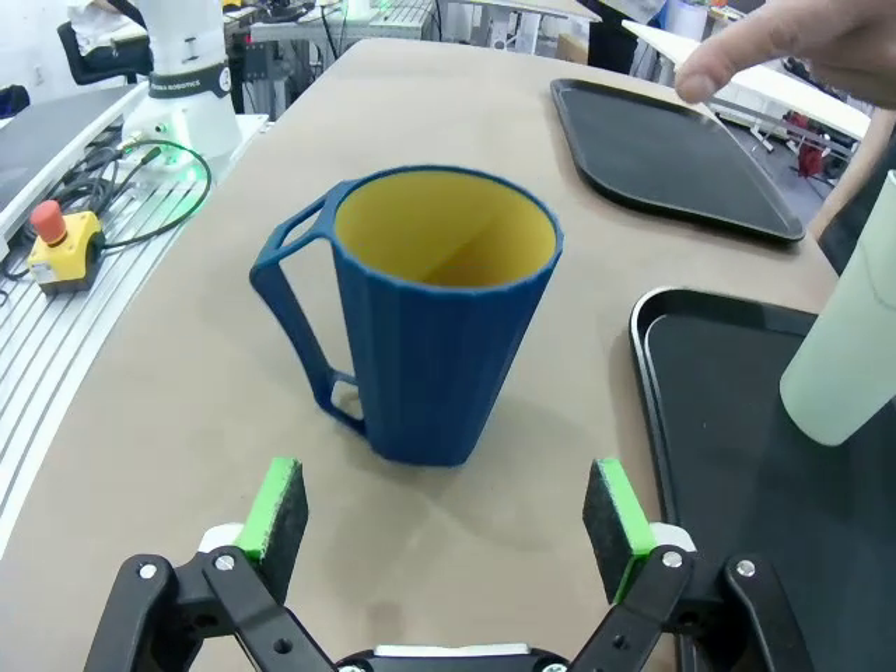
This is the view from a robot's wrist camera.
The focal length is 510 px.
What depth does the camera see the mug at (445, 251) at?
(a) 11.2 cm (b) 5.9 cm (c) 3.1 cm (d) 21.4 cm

d

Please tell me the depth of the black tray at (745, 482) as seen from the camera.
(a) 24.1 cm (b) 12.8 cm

a

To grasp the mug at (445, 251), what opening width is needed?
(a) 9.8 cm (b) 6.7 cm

a

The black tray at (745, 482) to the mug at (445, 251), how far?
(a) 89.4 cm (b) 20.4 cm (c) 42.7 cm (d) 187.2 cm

b

